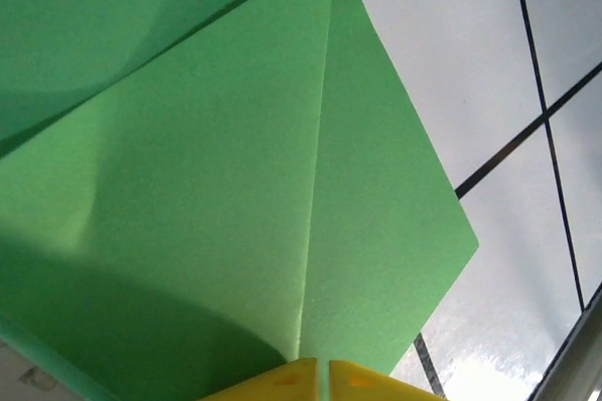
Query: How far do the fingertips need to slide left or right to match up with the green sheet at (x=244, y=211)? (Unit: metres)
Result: Just about 0.016 m to the left.
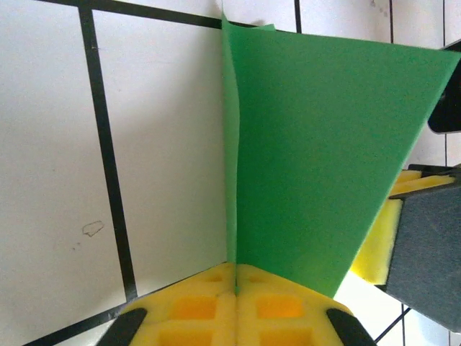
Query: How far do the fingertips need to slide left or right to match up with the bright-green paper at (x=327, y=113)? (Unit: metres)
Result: Just about 0.030 m to the right.
